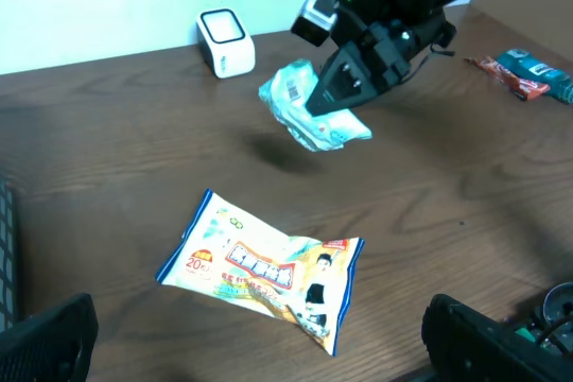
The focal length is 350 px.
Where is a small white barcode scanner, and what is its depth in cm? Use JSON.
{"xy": [225, 41], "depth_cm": 64.9}
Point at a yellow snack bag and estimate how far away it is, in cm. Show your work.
Position in the image: (279, 274)
Edge pixels: (186, 230), (349, 297)
Size in the image = sqrt((349 - 186)^2 + (297 - 230)^2) = 176 px
True size ≈ 21.9 cm
Depth = focal length * true size / size in the image = 350 * 21.9 / 176 = 43.6 cm
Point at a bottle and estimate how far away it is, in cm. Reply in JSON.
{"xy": [517, 59], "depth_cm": 77.0}
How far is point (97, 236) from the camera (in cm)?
44.7
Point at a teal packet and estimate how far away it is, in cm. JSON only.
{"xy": [322, 132], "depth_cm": 38.6}
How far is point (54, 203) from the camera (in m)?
0.47
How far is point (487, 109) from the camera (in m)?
0.68
